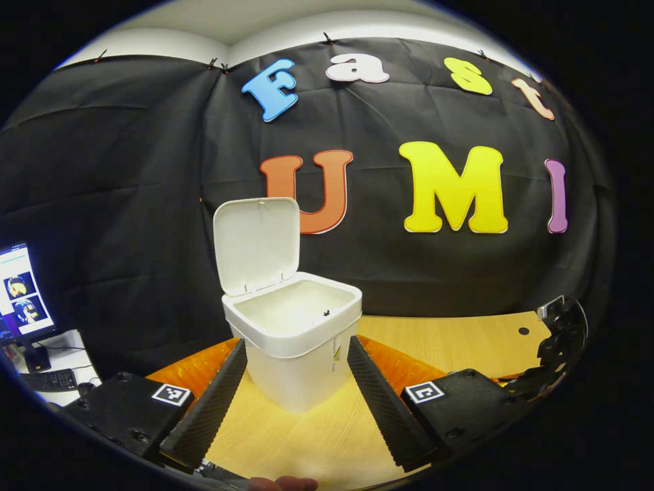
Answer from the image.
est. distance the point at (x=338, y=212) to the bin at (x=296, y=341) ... 0.466 m
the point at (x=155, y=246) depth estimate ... 0.593 m
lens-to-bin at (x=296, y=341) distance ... 0.247 m
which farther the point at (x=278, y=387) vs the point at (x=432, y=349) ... the point at (x=432, y=349)
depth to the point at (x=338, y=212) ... 0.636 m
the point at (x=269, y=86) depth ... 0.602 m
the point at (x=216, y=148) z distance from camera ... 0.677 m
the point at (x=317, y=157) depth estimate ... 0.626 m
